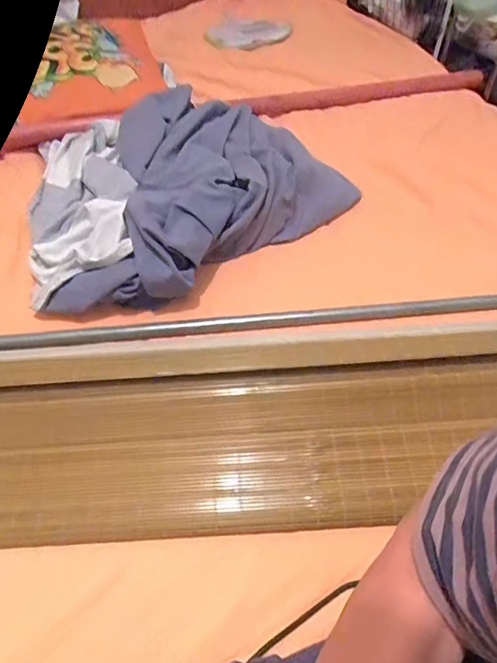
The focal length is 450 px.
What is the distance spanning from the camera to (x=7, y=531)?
0.442 m

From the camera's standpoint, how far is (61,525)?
0.446 meters

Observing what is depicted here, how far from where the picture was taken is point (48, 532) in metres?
0.442

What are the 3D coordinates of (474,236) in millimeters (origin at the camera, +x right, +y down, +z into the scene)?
(372, -156, 748)

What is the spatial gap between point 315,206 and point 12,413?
1.683ft

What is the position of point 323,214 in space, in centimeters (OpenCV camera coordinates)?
(12.0, -18.6, 72.5)

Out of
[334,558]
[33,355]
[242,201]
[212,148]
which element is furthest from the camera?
[212,148]

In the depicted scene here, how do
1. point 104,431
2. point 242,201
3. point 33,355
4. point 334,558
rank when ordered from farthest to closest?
point 242,201
point 33,355
point 104,431
point 334,558

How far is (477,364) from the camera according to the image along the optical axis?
1.651 feet

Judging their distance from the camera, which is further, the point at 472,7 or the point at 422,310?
the point at 472,7

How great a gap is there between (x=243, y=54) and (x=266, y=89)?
6.71 inches

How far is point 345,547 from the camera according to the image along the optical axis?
44.9 cm

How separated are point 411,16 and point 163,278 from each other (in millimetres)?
1012

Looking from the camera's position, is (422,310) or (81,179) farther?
(81,179)

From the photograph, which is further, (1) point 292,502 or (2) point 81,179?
(2) point 81,179

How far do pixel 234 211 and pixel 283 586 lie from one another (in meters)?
0.477

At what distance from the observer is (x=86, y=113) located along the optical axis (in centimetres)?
86.6

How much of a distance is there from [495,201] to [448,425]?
424mm

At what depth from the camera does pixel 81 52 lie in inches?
35.18

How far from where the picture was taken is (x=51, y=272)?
0.626 meters

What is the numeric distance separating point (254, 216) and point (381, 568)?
511 millimetres

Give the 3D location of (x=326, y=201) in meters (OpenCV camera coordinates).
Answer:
(0.124, -0.208, 0.725)

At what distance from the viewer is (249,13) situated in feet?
4.443
